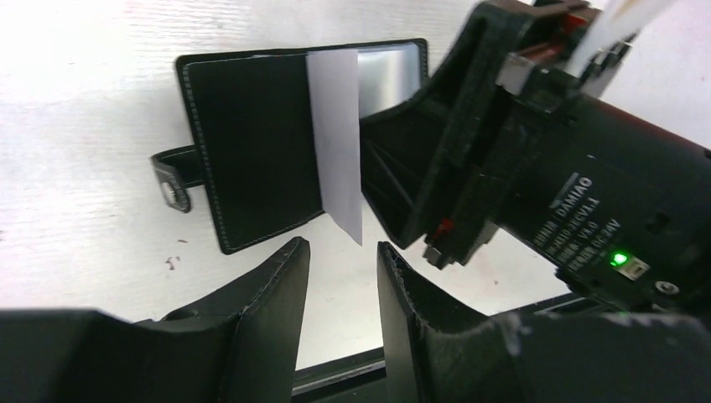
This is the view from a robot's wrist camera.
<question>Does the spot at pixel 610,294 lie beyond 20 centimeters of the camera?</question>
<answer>no</answer>
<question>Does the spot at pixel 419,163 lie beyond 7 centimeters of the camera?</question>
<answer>yes</answer>
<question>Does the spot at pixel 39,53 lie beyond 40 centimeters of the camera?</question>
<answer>no</answer>
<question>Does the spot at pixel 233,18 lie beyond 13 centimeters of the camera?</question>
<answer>yes</answer>
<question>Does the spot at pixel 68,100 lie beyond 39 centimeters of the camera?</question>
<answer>no</answer>
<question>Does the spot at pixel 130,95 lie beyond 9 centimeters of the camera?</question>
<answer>yes</answer>
